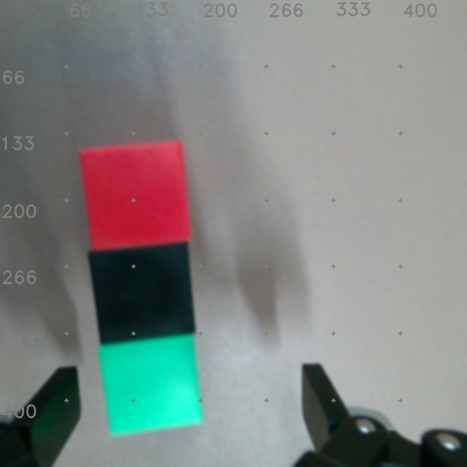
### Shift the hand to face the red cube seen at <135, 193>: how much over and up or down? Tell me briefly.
Move 1.7 centimetres left and 7.7 centimetres up to align with the red cube seen at <135, 193>.

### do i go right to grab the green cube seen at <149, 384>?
no

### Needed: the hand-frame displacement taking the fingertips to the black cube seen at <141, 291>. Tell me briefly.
Estimate: 1.6 centimetres left, 4.3 centimetres up and 2.5 centimetres back.

